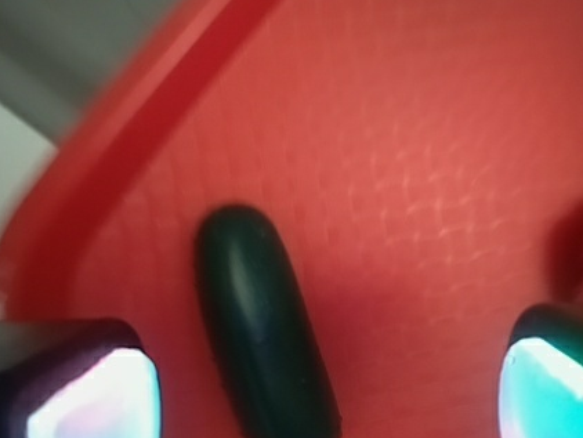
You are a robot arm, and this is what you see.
Q1. Estimate how far from the lens the plastic pickle is. (Unit: centimetres)
A1. 11.3

Q2. How far from the camera would you say point (62, 188) is? (Unit: centimetres)
A2. 11.5

